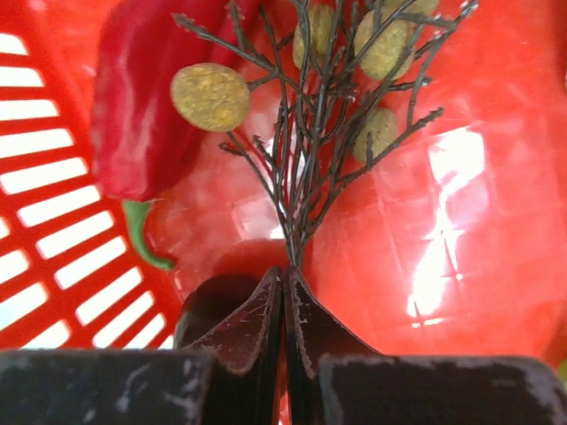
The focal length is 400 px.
**Question:** In this photo, which edge of the red chilli pepper @ x=135, y=96 faces toward the dark branching sprig @ x=309, y=150: right or left?
**Answer:** Right

**Question:** If the robot clears objects from left to right in the image, which does it pick first, the dark branching sprig @ x=309, y=150 or the red chilli pepper @ x=135, y=96?
**Answer:** The red chilli pepper

